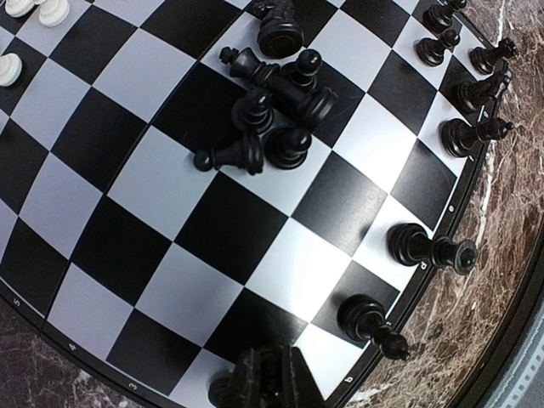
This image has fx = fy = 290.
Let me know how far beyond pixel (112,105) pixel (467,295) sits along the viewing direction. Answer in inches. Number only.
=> 1.8
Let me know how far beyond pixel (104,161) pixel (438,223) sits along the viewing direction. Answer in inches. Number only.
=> 0.9
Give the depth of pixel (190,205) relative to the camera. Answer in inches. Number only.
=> 4.1
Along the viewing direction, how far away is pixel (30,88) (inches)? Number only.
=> 3.6
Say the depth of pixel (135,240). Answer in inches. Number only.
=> 4.0
